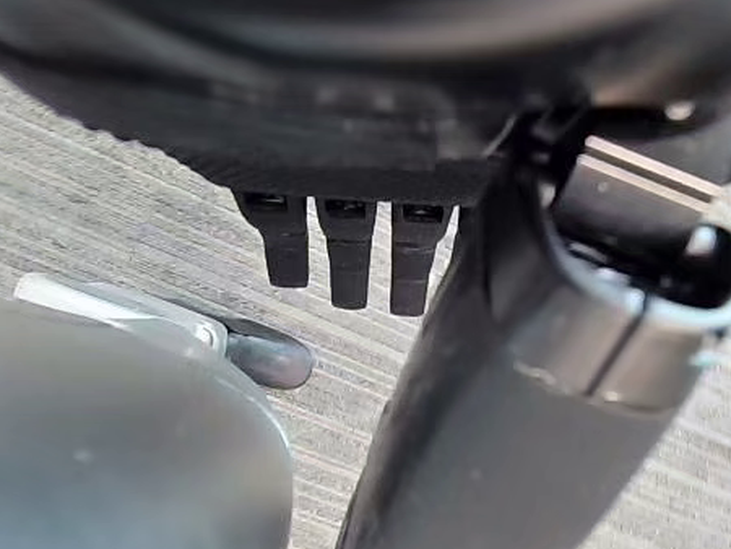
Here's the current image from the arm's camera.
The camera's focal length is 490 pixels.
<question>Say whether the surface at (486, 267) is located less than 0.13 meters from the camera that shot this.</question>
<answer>Yes.</answer>
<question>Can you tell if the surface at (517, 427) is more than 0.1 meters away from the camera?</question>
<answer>No.</answer>
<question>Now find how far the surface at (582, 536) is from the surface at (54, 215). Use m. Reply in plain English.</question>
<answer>The distance from the surface at (54, 215) to the surface at (582, 536) is 0.711 meters.</answer>
